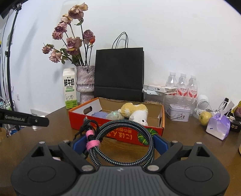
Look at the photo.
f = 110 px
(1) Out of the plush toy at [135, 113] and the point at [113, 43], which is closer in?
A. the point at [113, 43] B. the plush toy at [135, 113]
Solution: B
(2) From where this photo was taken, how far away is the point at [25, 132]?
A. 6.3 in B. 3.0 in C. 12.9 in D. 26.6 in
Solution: C
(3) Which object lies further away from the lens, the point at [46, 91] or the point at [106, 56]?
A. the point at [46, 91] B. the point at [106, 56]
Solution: A
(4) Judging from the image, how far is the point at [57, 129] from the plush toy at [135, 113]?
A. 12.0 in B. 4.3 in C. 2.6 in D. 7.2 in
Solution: A
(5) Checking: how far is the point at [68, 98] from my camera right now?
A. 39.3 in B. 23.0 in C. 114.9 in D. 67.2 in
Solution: B
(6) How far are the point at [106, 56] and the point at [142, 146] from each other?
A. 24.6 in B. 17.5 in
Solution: B
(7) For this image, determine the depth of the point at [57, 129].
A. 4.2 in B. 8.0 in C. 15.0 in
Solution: C
